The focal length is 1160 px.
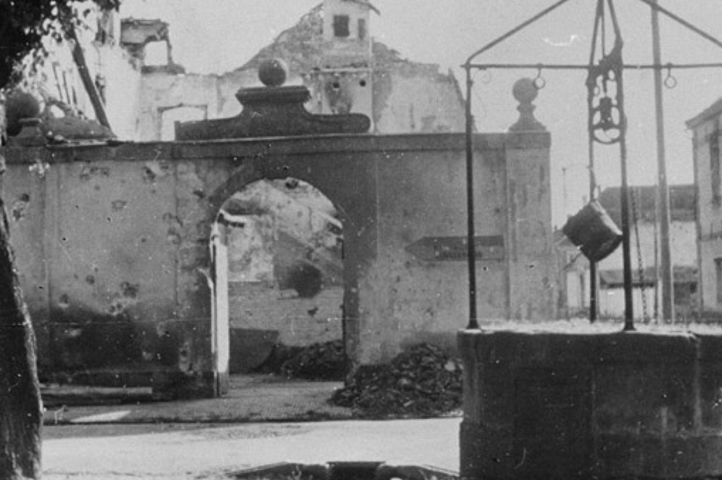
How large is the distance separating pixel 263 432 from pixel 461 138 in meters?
5.90

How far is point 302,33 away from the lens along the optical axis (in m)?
37.4

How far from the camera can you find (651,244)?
2003 inches

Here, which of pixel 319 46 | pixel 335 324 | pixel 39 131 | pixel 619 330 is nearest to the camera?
pixel 619 330

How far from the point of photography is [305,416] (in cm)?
1542

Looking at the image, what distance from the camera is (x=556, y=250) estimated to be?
18059 millimetres

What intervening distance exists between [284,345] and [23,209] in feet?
26.4

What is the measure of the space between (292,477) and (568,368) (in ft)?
9.18

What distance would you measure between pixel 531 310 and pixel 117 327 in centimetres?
640

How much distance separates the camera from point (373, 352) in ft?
57.4

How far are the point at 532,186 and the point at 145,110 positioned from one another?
23.7 metres

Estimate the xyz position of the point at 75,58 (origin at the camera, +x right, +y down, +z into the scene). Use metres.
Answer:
(-5.61, -3.56, 22.68)

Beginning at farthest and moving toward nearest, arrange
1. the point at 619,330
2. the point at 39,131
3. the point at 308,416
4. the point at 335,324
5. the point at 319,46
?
the point at 319,46, the point at 335,324, the point at 39,131, the point at 308,416, the point at 619,330

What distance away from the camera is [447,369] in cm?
1682

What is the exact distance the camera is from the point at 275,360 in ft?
81.4

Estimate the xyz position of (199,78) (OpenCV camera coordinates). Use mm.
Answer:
(-5354, -5330, 38168)

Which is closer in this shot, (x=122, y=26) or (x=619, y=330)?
(x=619, y=330)

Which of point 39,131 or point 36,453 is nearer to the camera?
point 36,453

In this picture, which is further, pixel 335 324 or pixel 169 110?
pixel 169 110

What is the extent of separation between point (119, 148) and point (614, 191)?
37.1m

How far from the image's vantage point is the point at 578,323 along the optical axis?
33.3ft

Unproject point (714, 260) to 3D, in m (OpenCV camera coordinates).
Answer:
(10.63, 0.62, 34.84)

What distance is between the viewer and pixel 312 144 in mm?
17853
